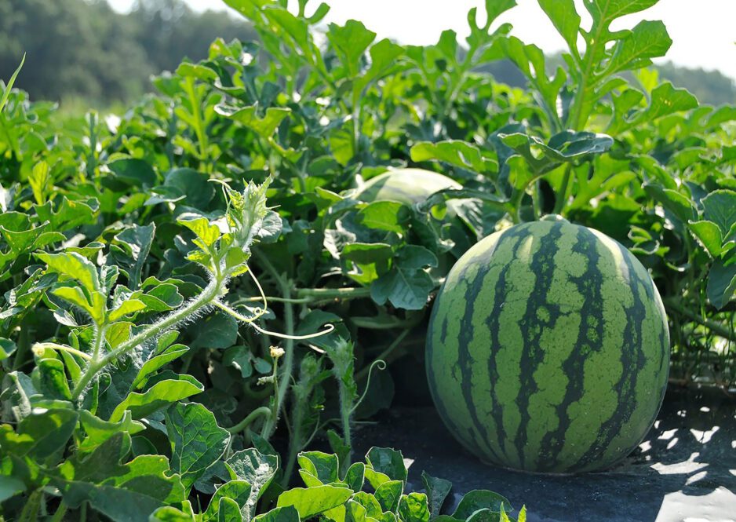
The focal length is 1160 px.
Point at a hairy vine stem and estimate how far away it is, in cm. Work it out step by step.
Position in the image: (150, 332)
Endpoints: (71, 392), (225, 282)
Size in pixels = √((225 - 71)² + (392 - 282)²) = 189 px
Physical size ≈ 15.6 cm
Depth = focal length · physical size / size in pixels = 1160 · 15.6 / 189 = 95.7 cm
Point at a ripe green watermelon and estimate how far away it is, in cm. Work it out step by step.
Position in the image: (548, 349)
Endpoints: (530, 224), (567, 472)
Size in pixels = √((567 - 530)² + (472 - 224)²) = 251 px
Physical size ≈ 25.5 cm
Depth = focal length · physical size / size in pixels = 1160 · 25.5 / 251 = 117.8 cm
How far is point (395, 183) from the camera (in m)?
1.474
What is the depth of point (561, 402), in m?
1.162
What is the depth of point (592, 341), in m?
1.158
